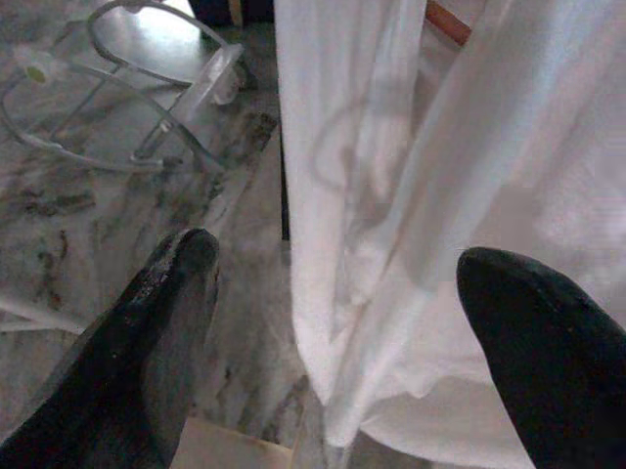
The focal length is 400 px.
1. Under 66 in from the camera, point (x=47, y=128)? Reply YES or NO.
YES
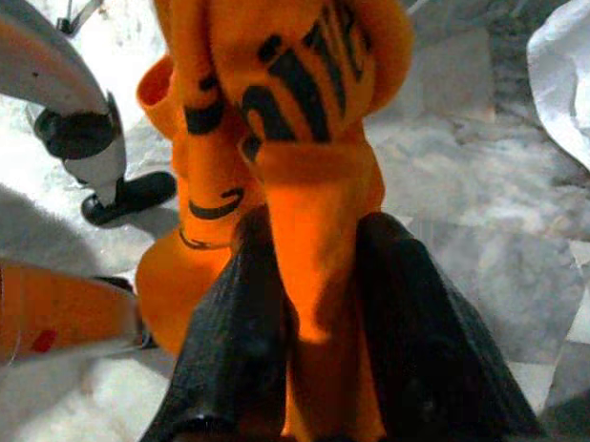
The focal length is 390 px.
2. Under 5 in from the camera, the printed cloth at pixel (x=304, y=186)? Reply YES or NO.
YES
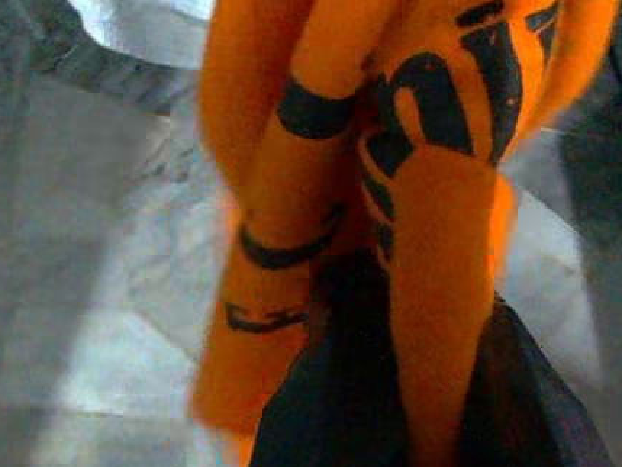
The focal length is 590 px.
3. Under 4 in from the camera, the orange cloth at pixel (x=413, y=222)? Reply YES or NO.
YES
